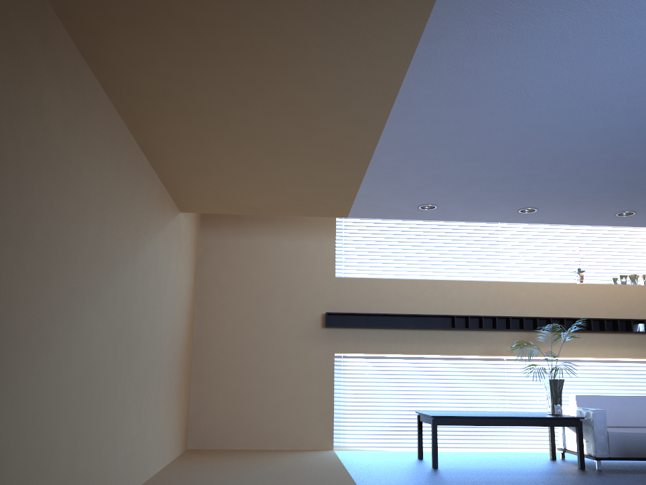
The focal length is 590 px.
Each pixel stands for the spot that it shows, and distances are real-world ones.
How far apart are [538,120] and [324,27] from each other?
2061 mm

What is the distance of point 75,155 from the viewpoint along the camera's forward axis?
12.3 feet

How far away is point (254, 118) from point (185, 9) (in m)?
1.42

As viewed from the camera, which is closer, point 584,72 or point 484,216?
point 584,72

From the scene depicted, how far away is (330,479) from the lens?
20.0ft

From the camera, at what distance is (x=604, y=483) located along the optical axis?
6089 millimetres

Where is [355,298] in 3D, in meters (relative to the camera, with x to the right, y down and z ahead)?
(0.50, 0.85, 9.01)

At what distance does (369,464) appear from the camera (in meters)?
7.16

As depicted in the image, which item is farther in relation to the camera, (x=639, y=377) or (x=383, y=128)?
(x=639, y=377)

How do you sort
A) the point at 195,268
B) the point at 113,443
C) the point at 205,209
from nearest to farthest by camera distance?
the point at 113,443 → the point at 205,209 → the point at 195,268

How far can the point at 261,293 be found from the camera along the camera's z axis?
8935mm

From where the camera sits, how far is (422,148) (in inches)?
206

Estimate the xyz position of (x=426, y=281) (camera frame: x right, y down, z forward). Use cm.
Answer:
(159, 61, 914)

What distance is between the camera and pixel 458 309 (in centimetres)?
908

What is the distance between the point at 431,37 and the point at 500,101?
1.04m

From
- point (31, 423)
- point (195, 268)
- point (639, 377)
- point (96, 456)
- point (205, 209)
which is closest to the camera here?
point (31, 423)

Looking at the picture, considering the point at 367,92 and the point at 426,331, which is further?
the point at 426,331

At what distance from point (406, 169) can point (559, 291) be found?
4.74 metres

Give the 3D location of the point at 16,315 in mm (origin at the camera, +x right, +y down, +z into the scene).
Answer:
(-1525, 362, 2945)

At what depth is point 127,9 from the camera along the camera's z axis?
3.32m

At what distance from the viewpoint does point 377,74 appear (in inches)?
157

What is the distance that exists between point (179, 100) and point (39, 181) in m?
1.48

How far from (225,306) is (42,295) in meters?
5.63
